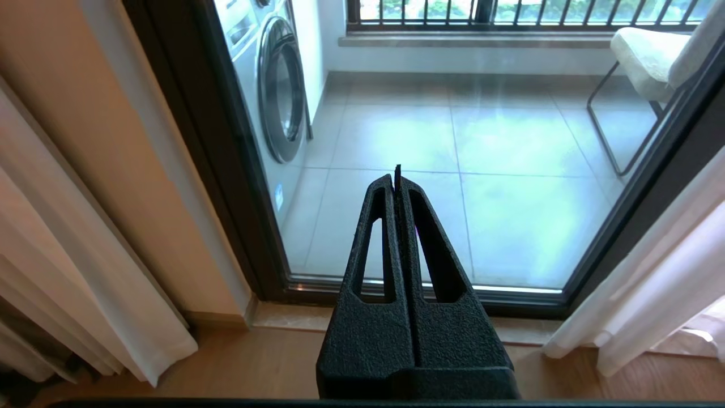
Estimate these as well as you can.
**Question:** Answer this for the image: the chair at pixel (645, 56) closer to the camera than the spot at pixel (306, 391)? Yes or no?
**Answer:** yes

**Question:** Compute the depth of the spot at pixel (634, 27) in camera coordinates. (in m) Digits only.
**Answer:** 0.546

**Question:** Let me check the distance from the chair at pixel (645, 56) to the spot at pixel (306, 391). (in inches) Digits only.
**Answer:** 36.9

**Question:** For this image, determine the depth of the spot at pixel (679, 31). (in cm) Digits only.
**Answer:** 53.2

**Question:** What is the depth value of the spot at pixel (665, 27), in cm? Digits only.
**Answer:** 53.5

